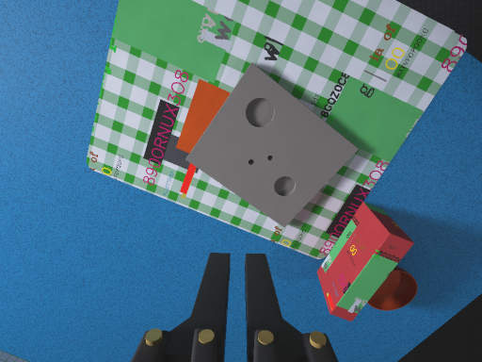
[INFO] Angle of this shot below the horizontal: 68 deg
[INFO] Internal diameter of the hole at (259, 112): 3.9 cm
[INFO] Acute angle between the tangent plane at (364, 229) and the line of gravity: 0 deg
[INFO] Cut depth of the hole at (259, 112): 0.7 cm
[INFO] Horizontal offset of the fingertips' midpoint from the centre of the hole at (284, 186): 8.6 cm
